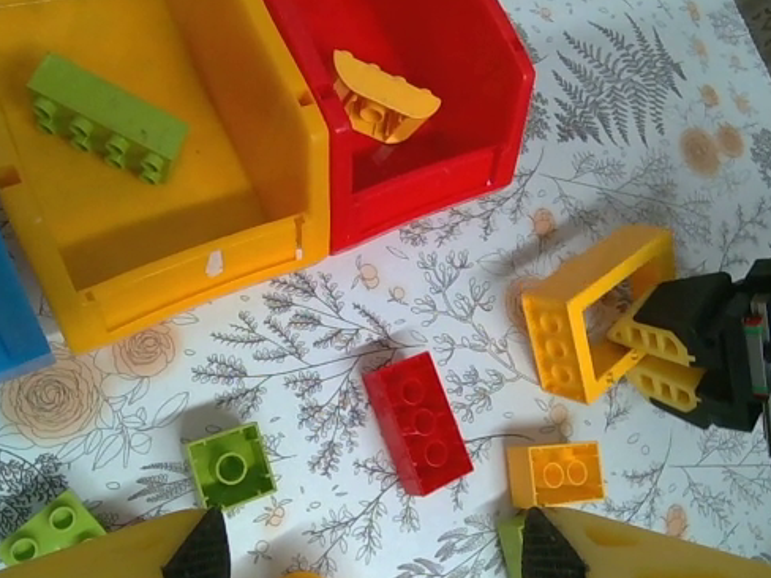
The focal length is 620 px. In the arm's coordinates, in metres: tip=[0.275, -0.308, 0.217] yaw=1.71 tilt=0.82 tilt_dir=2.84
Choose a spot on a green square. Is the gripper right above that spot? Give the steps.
Green square: at (233, 465)
Spot straight below the gripper: (186, 505)
Error right in the image ≈ 0.017 m
Error up in the image ≈ 0.017 m
Image right, in the arm's axes = (cos(yaw), sin(yaw)) = (cos(1.71), sin(1.71)) = (-0.139, 0.990)
Image up, in the arm's axes = (-sin(yaw), cos(yaw)) = (-0.990, -0.139)
Move = error right × image right + error up × image up = 0.017 × (-0.139, 0.990) + 0.017 × (-0.990, -0.139) = (-0.019, 0.014) m
Goal = tip + move = (0.275, -0.308) + (-0.019, 0.014) = (0.256, -0.294) m
Length of the move = √((-0.019)² + 0.014²) = 0.024 m
Lined up (within 0.02 m)? 0.024 ≥ 0.02, so no
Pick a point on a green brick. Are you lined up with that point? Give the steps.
Green brick: at (106, 117)
Spot straight below the gripper: (186, 505)
Error right in the image ≈ -0.048 m
Error up in the image ≈ 0.159 m
Image right, in the arm's axes = (cos(yaw), sin(yaw)) = (cos(1.71), sin(1.71)) = (-0.139, 0.990)
Image up, in the arm's axes = (-sin(yaw), cos(yaw)) = (-0.990, -0.139)
Move = error right × image right + error up × image up = -0.048 × (-0.139, 0.990) + 0.159 × (-0.990, -0.139) = (-0.151, -0.070) m
Goal = tip + move = (0.275, -0.308) + (-0.151, -0.070) = (0.124, -0.378) m
Length of the move = √((-0.151)² + (-0.070)²) = 0.166 m
Lined up (within 0.02 m)? 0.166 ≥ 0.02, so no
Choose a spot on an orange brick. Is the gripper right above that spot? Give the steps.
Orange brick: at (555, 472)
Spot straight below the gripper: (186, 505)
Error right in the image ≈ 0.187 m
Error up in the image ≈ 0.012 m
Image right, in the arm's axes = (cos(yaw), sin(yaw)) = (cos(1.71), sin(1.71)) = (-0.139, 0.990)
Image up, in the arm's axes = (-sin(yaw), cos(yaw)) = (-0.990, -0.139)
Move = error right × image right + error up × image up = 0.187 × (-0.139, 0.990) + 0.012 × (-0.990, -0.139) = (-0.038, 0.183) m
Goal = tip + move = (0.275, -0.308) + (-0.038, 0.183) = (0.237, -0.125) m
Length of the move = √((-0.038)² + 0.183²) = 0.187 m
Lined up (within 0.02 m)? 0.187 ≥ 0.02, so no
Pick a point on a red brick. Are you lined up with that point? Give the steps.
Red brick: at (417, 422)
Spot straight below the gripper: (186, 505)
Error right in the image ≈ 0.106 m
Error up in the image ≈ 0.037 m
Image right, in the arm's axes = (cos(yaw), sin(yaw)) = (cos(1.71), sin(1.71)) = (-0.139, 0.990)
Image up, in the arm's axes = (-sin(yaw), cos(yaw)) = (-0.990, -0.139)
Move = error right × image right + error up × image up = 0.106 × (-0.139, 0.990) + 0.037 × (-0.990, -0.139) = (-0.051, 0.100) m
Goal = tip + move = (0.275, -0.308) + (-0.051, 0.100) = (0.224, -0.208) m
Length of the move = √((-0.051)² + 0.100²) = 0.112 m
Lined up (within 0.02 m)? 0.112 ≥ 0.02, so no
